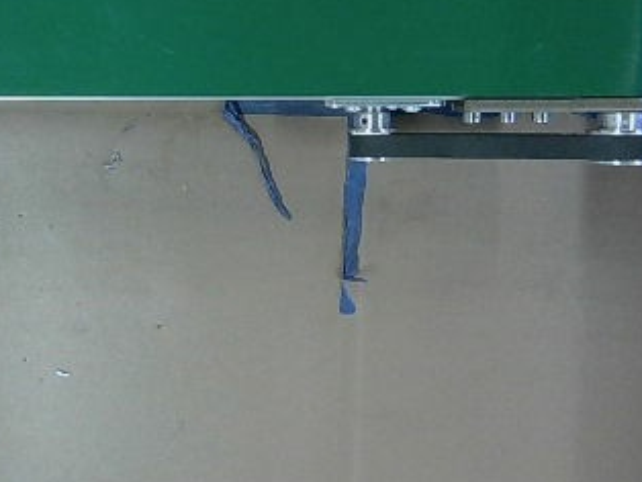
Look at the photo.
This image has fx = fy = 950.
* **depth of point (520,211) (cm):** 47.3
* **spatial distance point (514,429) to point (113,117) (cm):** 25.1
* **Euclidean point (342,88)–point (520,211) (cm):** 13.3
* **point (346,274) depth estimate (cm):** 47.0
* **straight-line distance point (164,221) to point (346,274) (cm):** 9.3
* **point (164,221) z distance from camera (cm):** 45.9
